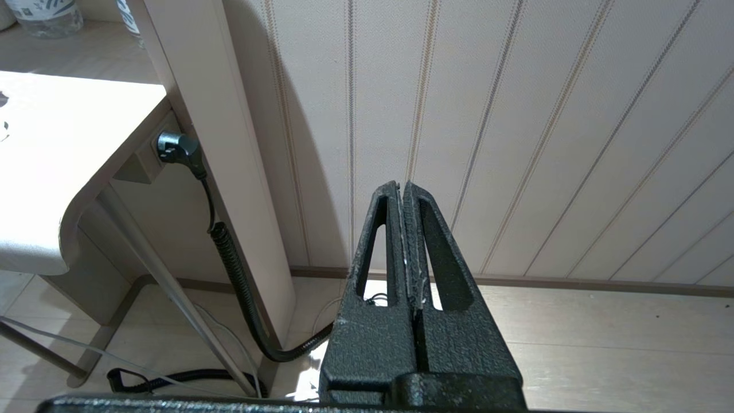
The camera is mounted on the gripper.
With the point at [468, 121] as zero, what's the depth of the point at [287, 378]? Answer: 315 mm
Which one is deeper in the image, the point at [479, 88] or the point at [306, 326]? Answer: the point at [306, 326]
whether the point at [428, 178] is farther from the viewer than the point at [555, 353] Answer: no
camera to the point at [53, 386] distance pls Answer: 975 mm
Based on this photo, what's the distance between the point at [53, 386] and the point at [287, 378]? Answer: 613 mm
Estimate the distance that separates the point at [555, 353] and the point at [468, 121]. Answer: 800 mm
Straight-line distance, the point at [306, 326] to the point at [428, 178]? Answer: 615 mm
